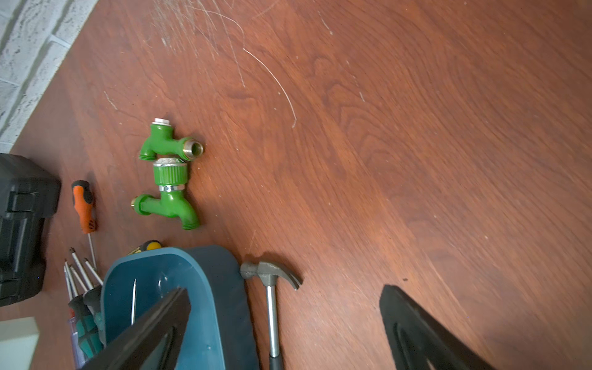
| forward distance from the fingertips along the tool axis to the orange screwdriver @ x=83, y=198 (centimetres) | 22.8 |
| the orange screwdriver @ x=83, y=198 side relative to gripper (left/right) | left |
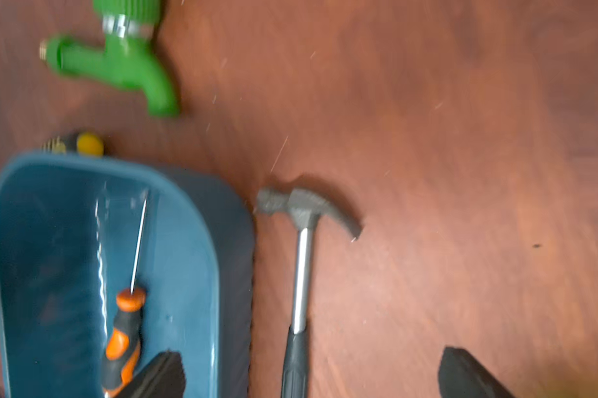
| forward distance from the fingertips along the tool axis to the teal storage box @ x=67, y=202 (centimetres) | 14.6 |
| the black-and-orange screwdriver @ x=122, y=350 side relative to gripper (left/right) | left |
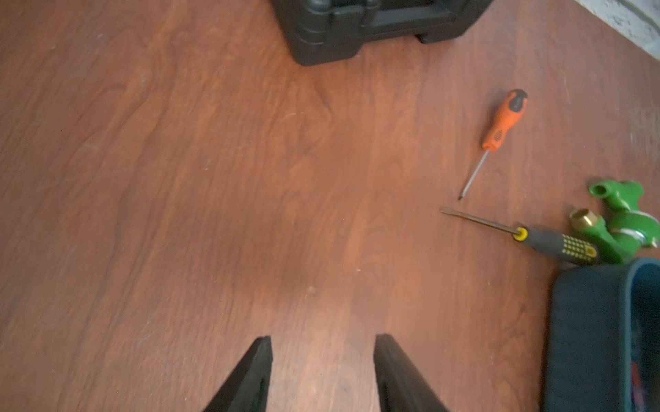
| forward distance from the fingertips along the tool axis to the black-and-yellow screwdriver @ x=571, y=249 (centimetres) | 14.7 |
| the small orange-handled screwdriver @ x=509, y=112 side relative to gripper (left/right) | right |
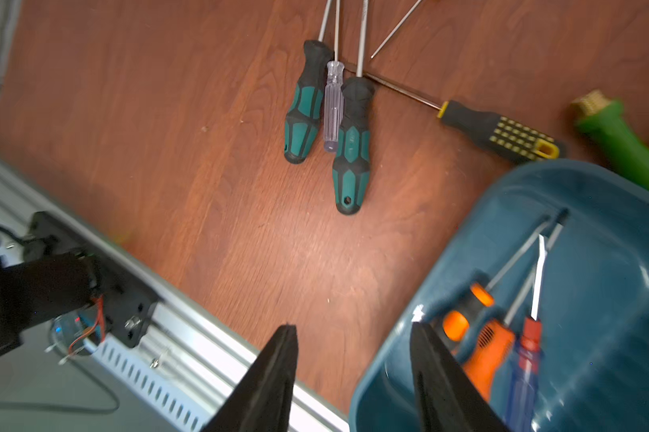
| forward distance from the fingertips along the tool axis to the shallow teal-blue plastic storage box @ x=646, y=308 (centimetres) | 7.9 |
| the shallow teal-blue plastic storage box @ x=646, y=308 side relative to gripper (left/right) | right |
